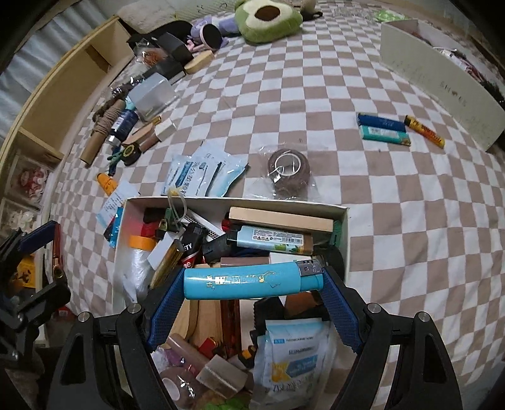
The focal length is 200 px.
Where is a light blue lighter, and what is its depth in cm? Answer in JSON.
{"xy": [288, 278], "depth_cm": 10.4}
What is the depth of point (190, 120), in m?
0.322
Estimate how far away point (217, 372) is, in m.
0.129
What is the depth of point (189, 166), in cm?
26.5
